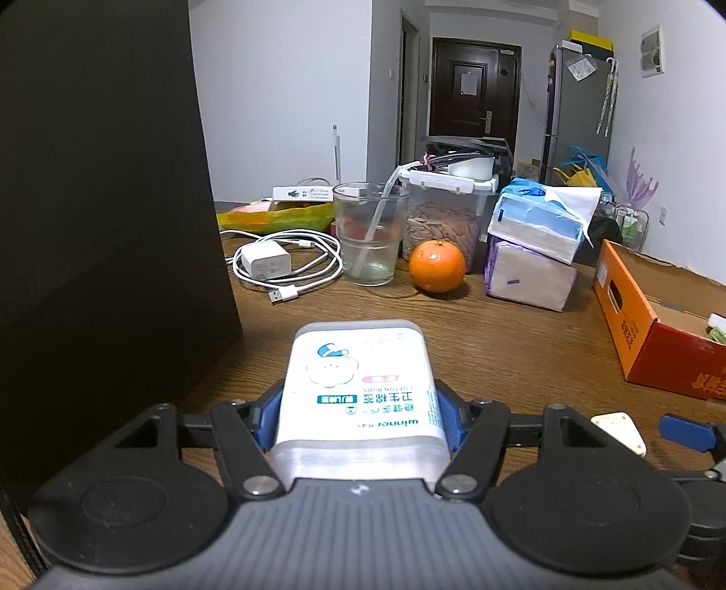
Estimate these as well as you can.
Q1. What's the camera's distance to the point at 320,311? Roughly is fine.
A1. 34 cm.

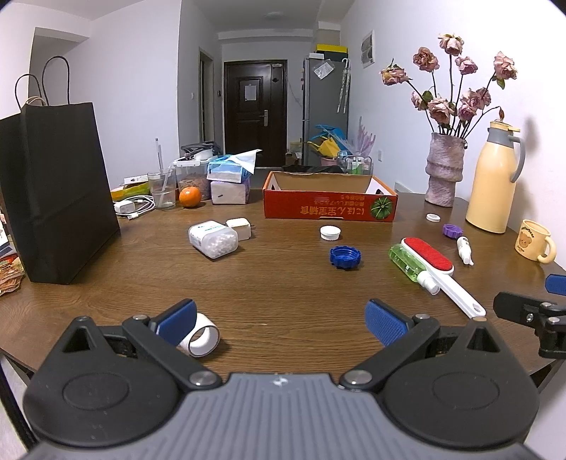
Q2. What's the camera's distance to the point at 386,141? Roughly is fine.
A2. 188 cm.

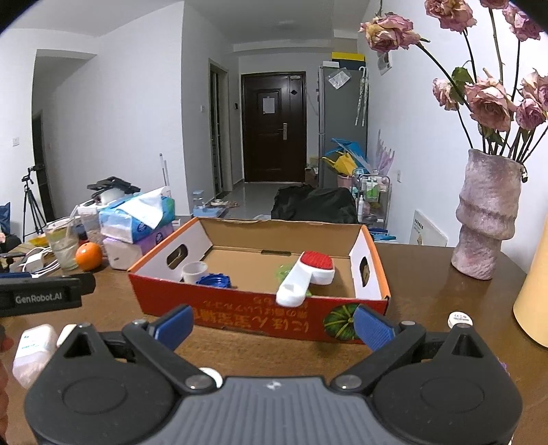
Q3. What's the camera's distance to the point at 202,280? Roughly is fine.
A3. 38 cm.

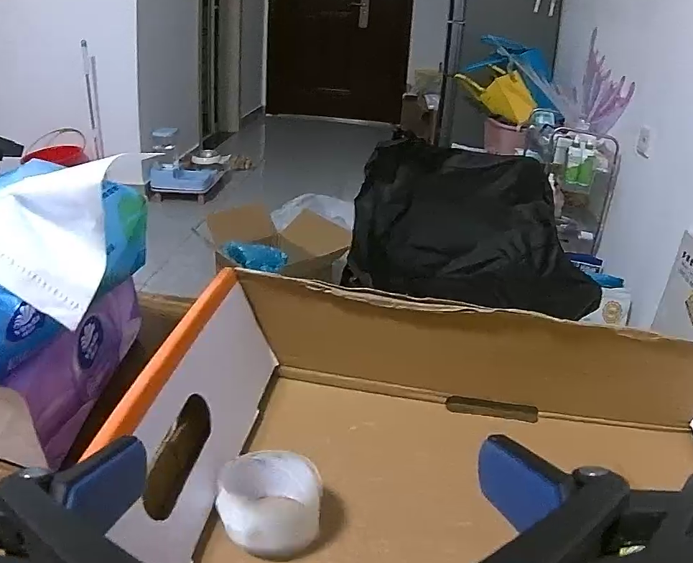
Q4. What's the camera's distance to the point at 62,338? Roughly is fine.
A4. 24 cm.

